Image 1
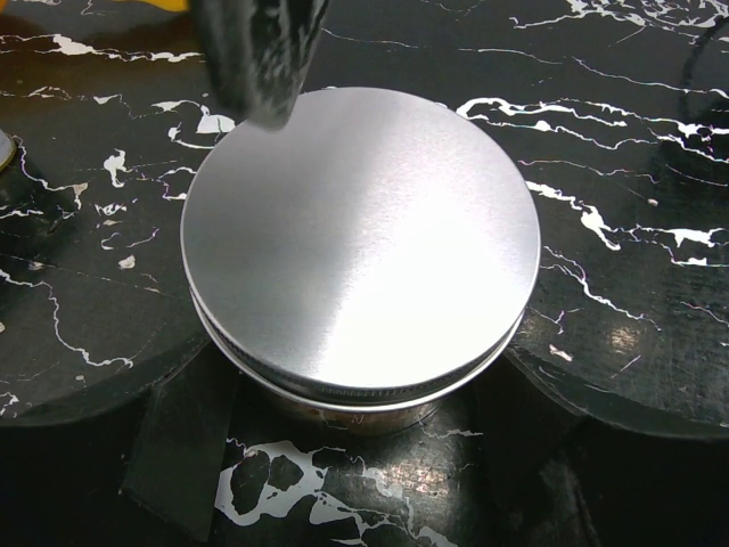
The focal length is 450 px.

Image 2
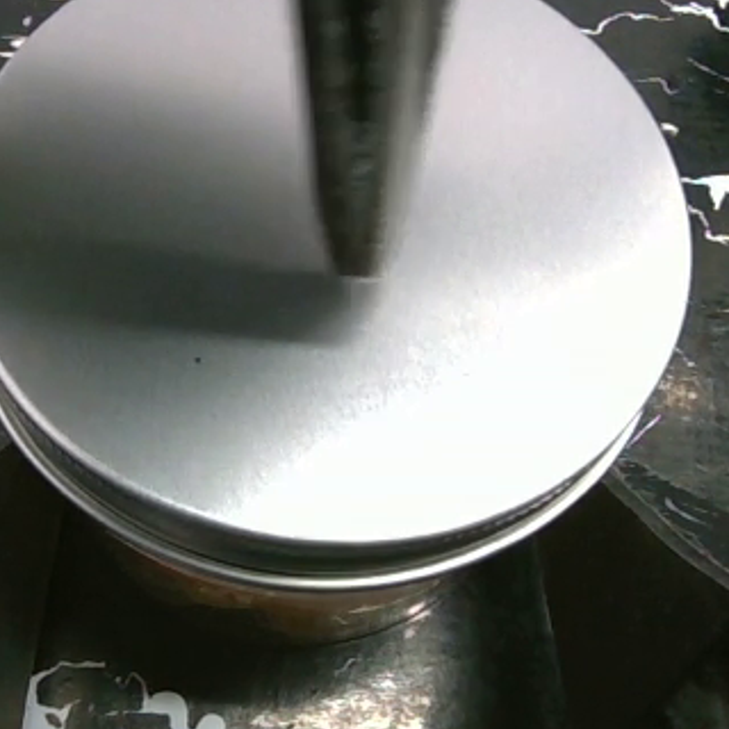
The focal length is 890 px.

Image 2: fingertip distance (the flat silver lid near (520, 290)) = 64 mm
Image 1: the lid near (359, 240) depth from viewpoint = 97 mm
